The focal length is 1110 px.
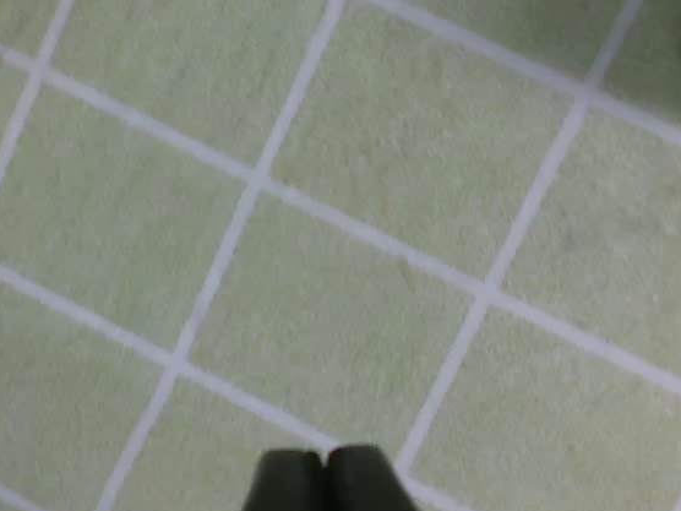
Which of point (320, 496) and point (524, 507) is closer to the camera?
point (320, 496)

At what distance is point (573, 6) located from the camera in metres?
0.203

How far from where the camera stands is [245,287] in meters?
0.215

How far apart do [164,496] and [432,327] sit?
6.4 cm

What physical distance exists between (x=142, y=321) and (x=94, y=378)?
15mm

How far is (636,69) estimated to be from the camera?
203mm

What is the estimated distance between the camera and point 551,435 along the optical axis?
212mm

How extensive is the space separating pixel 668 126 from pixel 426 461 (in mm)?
76

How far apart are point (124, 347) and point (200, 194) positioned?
0.114 ft

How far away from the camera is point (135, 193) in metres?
0.216

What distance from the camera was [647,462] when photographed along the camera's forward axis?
0.210 meters

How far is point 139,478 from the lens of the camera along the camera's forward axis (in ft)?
0.729

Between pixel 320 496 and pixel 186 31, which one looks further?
pixel 186 31

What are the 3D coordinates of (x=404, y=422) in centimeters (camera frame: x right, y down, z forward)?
(1.2, 3.2, 21.5)

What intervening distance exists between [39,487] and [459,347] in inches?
3.55

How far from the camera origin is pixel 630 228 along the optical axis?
0.206 m

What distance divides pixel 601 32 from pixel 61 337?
0.119m

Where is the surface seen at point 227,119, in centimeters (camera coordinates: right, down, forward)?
(-2.2, -2.6, 21.2)

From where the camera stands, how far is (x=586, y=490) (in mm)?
212

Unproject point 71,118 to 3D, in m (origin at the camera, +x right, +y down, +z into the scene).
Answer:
(-0.053, -0.027, 0.216)

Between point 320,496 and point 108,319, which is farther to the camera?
point 108,319
